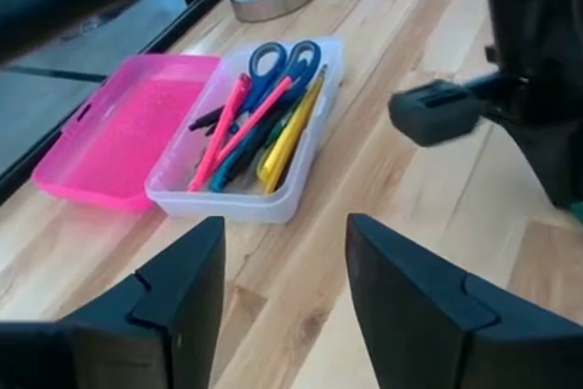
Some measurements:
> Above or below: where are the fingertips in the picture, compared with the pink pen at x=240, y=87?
below
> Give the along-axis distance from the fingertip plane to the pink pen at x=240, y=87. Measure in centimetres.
35.1 cm
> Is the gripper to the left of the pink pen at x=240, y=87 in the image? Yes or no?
no
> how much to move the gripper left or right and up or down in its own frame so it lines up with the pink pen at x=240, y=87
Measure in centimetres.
left by 1.7 cm, down by 3.5 cm
